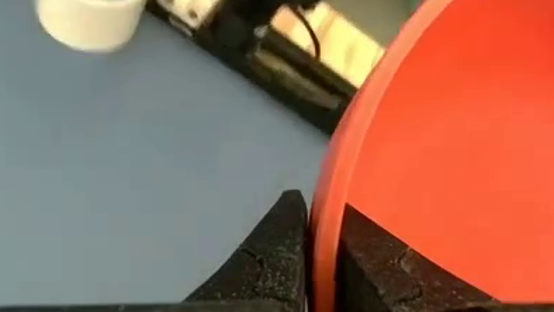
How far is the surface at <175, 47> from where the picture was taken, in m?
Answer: The camera is 0.478m from the surface at <175, 47>.
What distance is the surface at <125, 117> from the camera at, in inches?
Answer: Maybe 16.4in.
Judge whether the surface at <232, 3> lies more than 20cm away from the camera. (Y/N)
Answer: Y
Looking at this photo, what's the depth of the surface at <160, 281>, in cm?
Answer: Approximately 37.2cm.
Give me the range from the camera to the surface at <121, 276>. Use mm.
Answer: It's roughly 358mm from the lens.
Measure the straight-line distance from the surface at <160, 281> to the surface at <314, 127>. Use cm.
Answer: Approximately 25.1cm.
